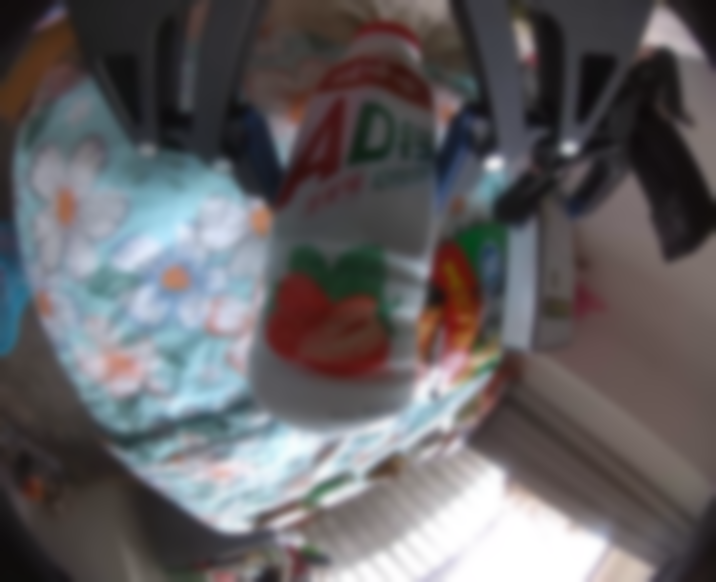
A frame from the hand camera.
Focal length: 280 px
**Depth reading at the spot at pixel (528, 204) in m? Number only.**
0.128

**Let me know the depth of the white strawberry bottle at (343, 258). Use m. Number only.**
0.079

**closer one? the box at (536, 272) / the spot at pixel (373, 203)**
spot at pixel (373, 203)

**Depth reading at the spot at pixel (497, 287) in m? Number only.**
0.271

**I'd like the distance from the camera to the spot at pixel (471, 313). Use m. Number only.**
0.225

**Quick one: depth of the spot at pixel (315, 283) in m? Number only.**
0.080

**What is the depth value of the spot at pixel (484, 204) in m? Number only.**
0.256

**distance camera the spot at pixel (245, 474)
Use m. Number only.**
0.209

